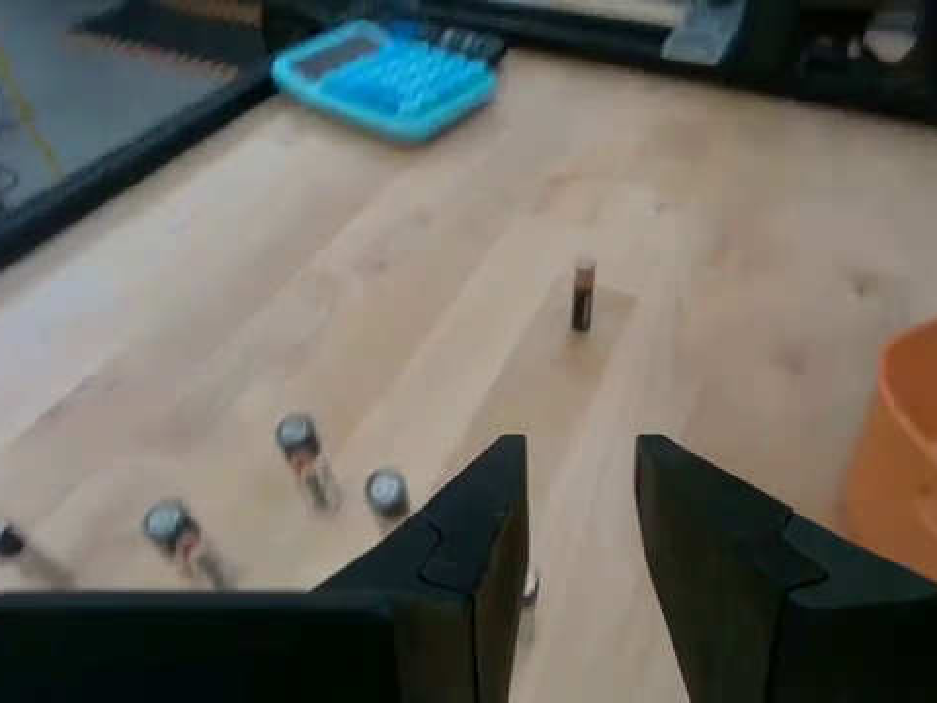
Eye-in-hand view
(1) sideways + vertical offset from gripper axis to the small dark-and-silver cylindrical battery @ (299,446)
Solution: left: 9.3 cm and down: 5.4 cm
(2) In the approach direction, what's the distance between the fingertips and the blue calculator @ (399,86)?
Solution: 41.6 cm
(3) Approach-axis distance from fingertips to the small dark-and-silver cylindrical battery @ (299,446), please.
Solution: 11.0 cm
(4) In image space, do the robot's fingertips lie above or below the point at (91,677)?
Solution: above
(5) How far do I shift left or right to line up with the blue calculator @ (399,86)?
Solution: left: 10.6 cm
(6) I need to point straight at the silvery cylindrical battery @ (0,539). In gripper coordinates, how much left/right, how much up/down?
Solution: left: 18.8 cm and down: 7.5 cm
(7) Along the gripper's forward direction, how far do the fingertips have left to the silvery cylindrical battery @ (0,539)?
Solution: 8.1 cm
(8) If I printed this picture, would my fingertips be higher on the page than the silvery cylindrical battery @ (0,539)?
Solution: yes
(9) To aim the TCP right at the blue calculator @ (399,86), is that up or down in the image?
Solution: up
